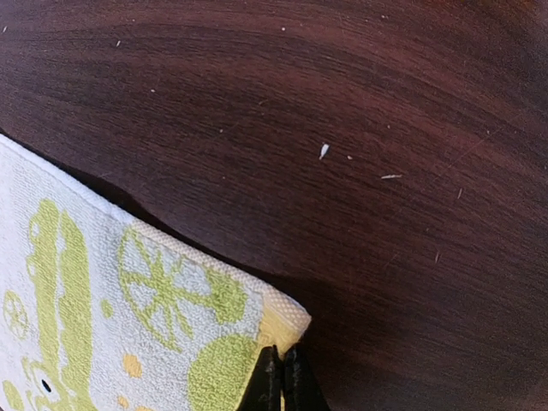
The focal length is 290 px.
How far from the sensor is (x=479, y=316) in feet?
0.275

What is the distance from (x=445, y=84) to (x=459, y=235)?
0.053 meters

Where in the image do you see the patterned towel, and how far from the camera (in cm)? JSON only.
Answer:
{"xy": [128, 308], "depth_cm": 10.2}

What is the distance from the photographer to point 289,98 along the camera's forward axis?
0.095 meters

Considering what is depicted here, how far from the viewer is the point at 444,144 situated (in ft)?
0.284

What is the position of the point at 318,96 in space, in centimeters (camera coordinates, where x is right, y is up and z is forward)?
(1.4, 3.6, 9.4)

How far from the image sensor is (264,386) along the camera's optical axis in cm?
6.6

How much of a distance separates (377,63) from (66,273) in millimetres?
159

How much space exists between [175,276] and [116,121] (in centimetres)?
7.0

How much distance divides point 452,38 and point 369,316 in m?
0.108

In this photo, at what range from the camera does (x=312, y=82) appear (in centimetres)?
9.4

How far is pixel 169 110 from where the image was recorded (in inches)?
4.04

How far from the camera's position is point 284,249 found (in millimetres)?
96

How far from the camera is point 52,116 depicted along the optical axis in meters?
0.115

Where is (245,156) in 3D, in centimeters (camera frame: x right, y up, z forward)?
(-1.1, 1.6, 9.8)
